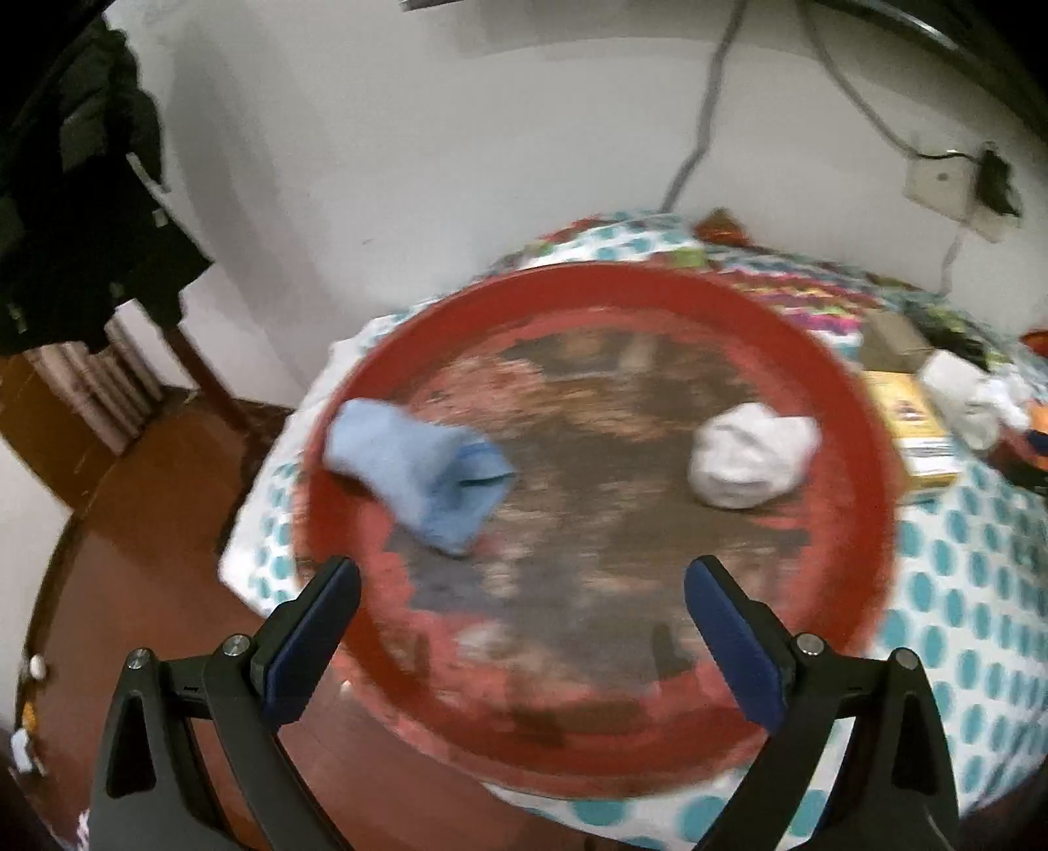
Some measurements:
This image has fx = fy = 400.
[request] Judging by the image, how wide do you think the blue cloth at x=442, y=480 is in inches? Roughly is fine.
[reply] 2
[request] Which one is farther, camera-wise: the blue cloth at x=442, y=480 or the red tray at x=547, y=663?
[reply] blue cloth
